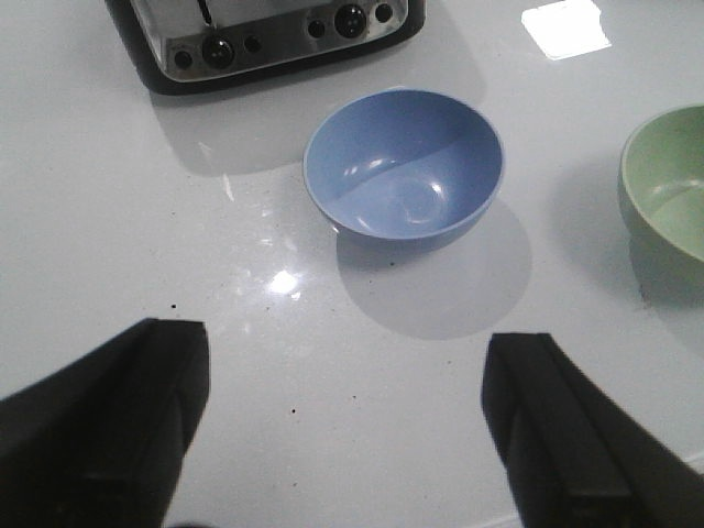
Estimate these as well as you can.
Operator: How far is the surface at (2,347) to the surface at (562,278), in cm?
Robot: Best guess: 38.5 cm.
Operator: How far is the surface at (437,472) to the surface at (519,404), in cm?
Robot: Best guess: 23.8 cm.
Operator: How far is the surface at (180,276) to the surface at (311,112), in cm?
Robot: Best guess: 18.5 cm.
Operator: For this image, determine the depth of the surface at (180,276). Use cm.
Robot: Around 39.3 cm.
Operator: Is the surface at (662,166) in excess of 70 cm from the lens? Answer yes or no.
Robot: no
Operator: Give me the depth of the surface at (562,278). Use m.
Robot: I'd estimate 0.362 m.
